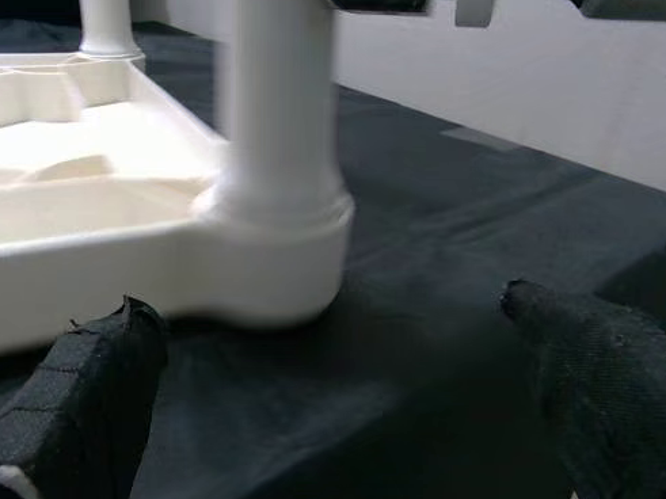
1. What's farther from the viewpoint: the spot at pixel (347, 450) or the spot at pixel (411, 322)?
the spot at pixel (411, 322)
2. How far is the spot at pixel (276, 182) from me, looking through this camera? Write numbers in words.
twenty centimetres
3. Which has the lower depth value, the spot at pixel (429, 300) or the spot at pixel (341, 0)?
the spot at pixel (341, 0)
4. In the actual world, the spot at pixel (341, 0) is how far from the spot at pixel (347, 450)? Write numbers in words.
fifteen centimetres
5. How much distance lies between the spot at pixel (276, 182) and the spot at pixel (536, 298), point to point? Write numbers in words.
twelve centimetres
